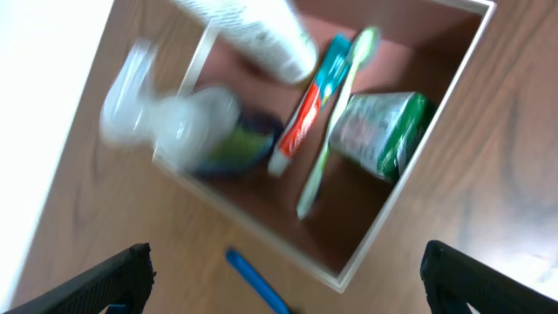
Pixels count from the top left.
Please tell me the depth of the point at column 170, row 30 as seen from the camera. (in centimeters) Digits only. 39
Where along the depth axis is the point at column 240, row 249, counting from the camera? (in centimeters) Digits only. 31
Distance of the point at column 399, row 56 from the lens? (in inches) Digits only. 10
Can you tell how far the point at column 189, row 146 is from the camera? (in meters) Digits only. 0.22
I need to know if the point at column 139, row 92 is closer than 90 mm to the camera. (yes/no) No.
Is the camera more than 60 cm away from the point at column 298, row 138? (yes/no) No.
